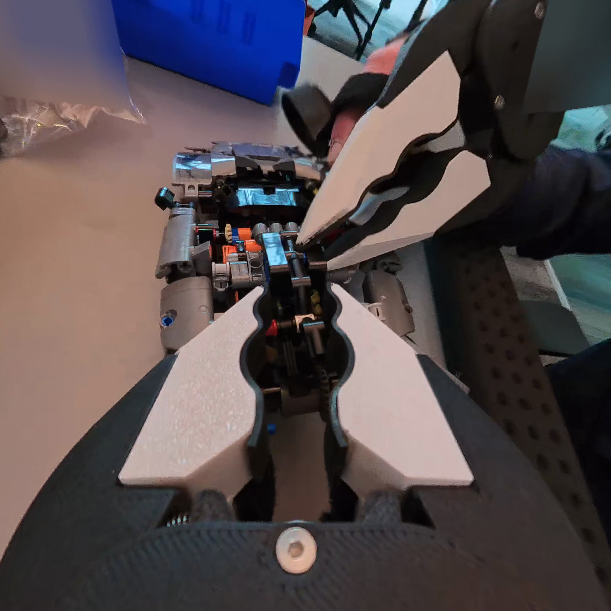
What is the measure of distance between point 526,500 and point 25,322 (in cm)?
23.2

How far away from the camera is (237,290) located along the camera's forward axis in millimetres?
157

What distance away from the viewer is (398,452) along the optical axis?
0.218 feet

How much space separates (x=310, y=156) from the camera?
221 mm

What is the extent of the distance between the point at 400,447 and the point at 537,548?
0.03 metres

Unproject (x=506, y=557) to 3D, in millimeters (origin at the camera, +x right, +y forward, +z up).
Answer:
(32, 50, -40)

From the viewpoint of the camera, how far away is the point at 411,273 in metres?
0.33

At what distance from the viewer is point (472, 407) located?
0.08 metres

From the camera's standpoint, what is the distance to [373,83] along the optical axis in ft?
0.54

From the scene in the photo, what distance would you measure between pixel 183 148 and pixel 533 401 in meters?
0.37

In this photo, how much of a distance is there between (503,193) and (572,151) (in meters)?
0.27

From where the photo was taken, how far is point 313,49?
1.703 ft

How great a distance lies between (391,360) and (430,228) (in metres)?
0.10

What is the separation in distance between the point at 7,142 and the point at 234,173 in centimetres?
17.8

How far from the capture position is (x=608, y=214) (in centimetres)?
35.2

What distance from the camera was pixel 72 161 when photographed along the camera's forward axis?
0.25m

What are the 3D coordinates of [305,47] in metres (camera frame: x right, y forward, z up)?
(0.000, 0.515, 0.383)

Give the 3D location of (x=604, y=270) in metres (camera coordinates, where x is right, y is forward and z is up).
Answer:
(1.931, 2.176, 0.212)
